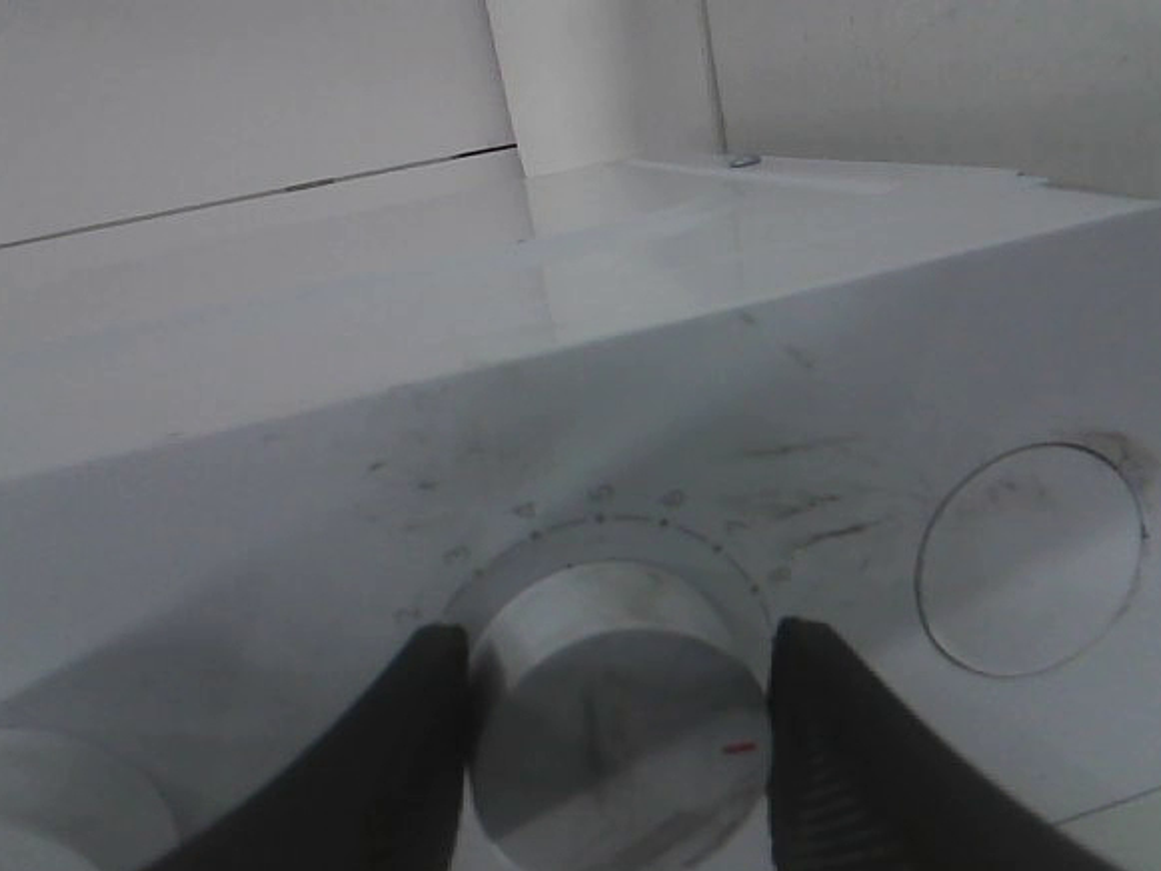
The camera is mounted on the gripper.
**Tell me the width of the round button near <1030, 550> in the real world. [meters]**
0.035

